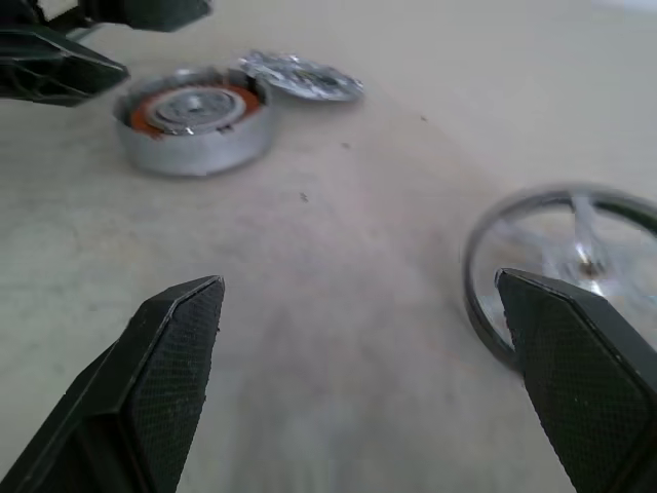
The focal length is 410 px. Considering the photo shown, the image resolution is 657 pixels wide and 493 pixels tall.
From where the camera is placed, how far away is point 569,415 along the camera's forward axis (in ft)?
0.236

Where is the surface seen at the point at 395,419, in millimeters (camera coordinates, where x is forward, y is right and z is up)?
(129, 23, -56)

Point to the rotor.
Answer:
[575, 258]

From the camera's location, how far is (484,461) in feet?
0.371

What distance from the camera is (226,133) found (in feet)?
0.742

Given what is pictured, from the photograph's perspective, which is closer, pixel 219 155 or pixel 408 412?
pixel 408 412

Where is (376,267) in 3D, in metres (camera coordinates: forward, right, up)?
(0.174, 0.022, -0.009)

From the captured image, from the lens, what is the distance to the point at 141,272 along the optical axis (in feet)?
0.575

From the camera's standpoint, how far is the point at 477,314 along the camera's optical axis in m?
0.153

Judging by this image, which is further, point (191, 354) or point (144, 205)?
point (144, 205)

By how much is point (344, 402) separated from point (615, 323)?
0.087m

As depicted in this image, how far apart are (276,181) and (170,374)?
161mm

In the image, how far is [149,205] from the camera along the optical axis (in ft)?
0.681

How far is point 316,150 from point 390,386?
0.148 meters

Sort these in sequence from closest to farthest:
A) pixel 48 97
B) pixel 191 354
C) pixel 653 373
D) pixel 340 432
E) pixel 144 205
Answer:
1. pixel 653 373
2. pixel 191 354
3. pixel 340 432
4. pixel 48 97
5. pixel 144 205

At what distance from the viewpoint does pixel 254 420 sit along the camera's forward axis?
128 mm

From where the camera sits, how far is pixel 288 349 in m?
0.146

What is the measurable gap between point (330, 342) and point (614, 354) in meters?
0.098
